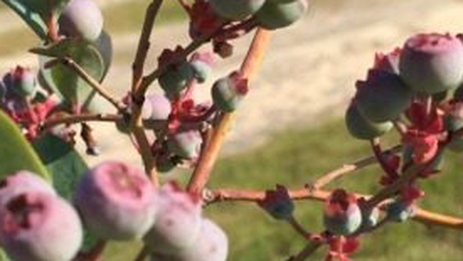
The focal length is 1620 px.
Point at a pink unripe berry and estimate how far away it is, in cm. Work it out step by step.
Pixel: (117, 201)
Endpoints: (79, 181), (152, 219)
Size in pixels = √((152 - 79)² + (219 - 181)²) = 82 px
Actual size ≈ 1.2 cm
Distance from the camera = focal length · actual size / size in pixels = 1620 · 1.2 / 82 = 23.7 cm
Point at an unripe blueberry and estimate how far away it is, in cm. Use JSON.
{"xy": [39, 231], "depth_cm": 23.9}
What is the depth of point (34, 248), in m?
0.24
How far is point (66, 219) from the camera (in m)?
0.24
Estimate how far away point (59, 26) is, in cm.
33.7
